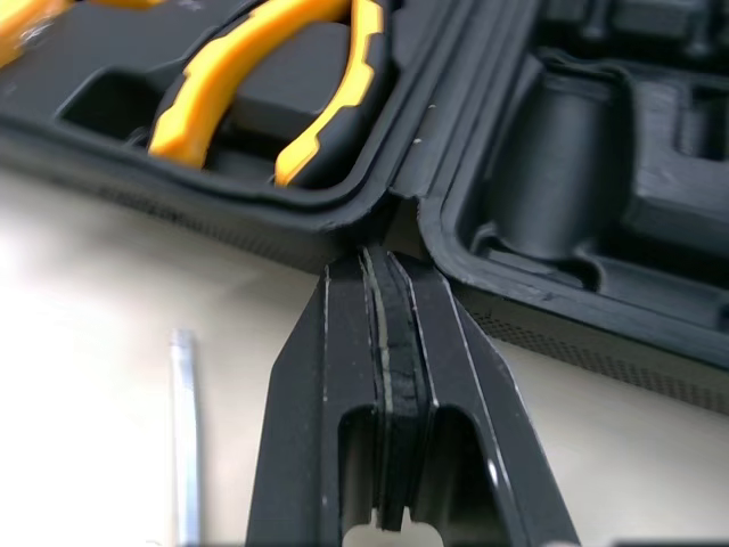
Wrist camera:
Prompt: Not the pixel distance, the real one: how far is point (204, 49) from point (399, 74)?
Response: Approx. 4.8cm

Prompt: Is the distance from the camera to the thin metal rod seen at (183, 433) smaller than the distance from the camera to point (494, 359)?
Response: No

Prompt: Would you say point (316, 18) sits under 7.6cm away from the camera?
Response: No

